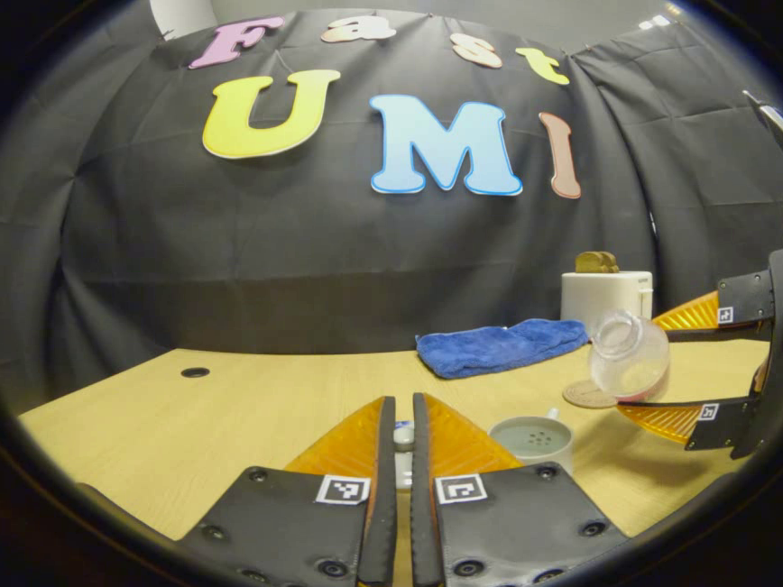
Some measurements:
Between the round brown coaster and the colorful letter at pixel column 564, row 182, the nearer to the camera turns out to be the round brown coaster.
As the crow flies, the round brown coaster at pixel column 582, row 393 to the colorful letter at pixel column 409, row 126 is 69.9cm.
